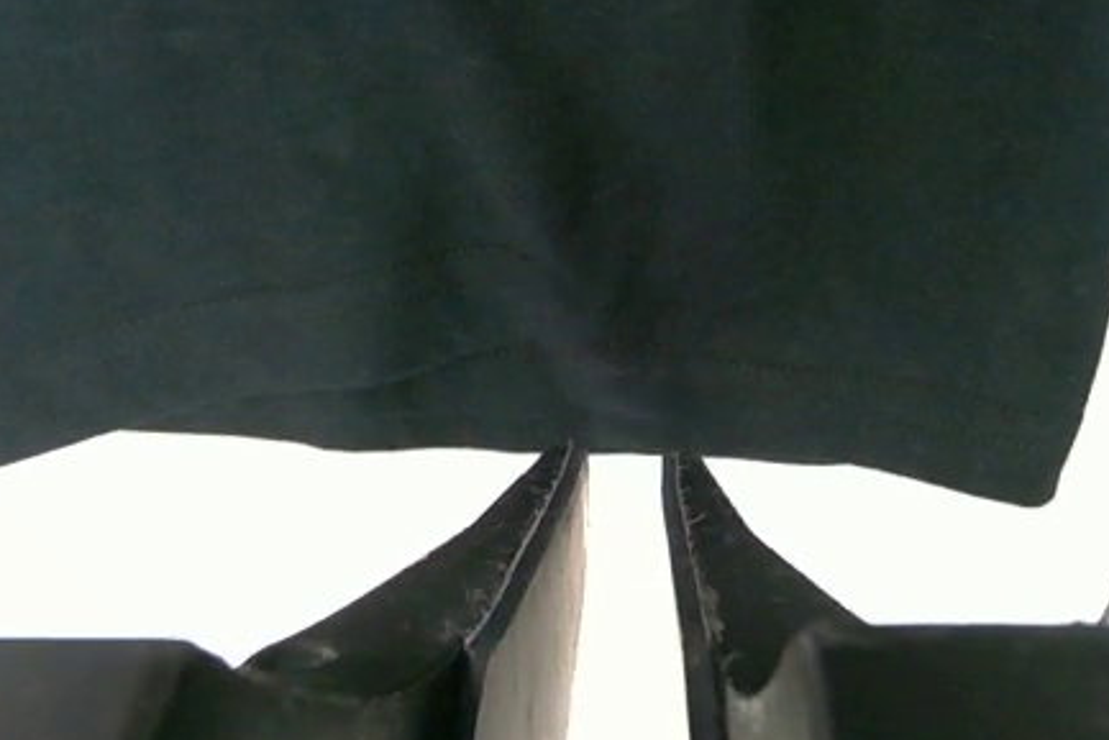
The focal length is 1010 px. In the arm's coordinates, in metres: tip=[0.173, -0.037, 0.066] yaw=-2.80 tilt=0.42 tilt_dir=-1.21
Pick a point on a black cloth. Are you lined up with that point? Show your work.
Black cloth: pixel (569, 37)
Spot straight below the gripper: (637, 319)
Offset right in the picture ≈ -0.011 m
Offset up in the picture ≈ 0.055 m
Picture right, in the arm's axes = (cos(yaw), sin(yaw)) = (cos(-2.80), sin(-2.80)) = (-0.942, -0.335)
Picture up, in the arm's axes = (-sin(yaw), cos(yaw)) = (0.335, -0.942)
Move = offset right × picture right + offset up × picture up = -0.011 × (-0.942, -0.335) + 0.055 × (0.335, -0.942) = (0.029, -0.048) m
Target = tip + move = (0.173, -0.037) + (0.029, -0.048) = (0.202, -0.085) m
Length of the move = √(0.029² + (-0.048)²) = 0.056 m
Lined up (within 0.02 m)? 0.056 ≥ 0.02, so no
